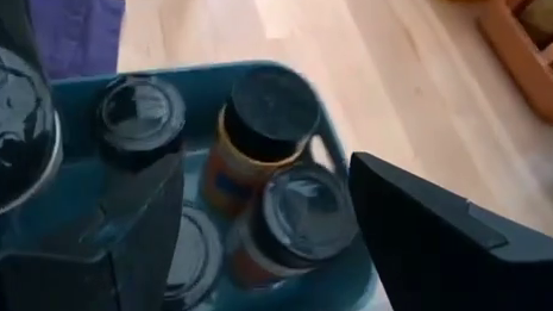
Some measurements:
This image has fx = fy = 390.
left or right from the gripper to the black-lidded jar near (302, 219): Right
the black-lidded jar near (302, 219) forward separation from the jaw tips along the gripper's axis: 1.6 inches
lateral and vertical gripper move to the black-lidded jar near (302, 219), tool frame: 0.8 inches to the right, 1.8 inches down
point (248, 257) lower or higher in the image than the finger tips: Lower
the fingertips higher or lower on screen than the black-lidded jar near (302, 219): Higher
